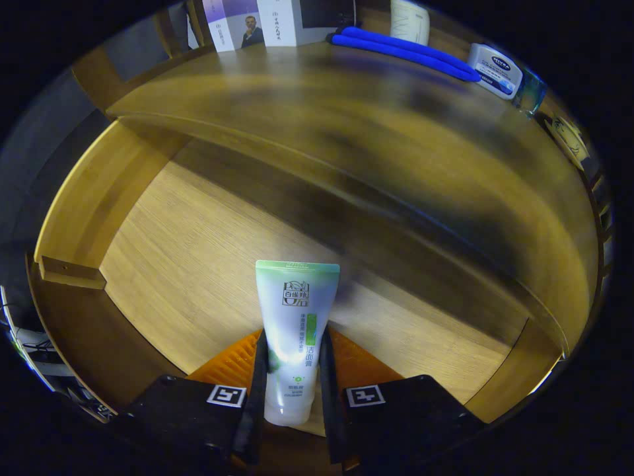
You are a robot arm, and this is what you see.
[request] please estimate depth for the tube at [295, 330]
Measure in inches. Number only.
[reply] 4.2
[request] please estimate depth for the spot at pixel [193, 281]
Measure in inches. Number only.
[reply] 5.7
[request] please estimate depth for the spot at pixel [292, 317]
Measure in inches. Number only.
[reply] 4.2
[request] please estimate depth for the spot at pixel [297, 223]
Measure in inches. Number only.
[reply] 6.3
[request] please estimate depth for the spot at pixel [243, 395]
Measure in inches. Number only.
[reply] 2.2
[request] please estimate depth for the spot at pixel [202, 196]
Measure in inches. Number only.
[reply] 6.6
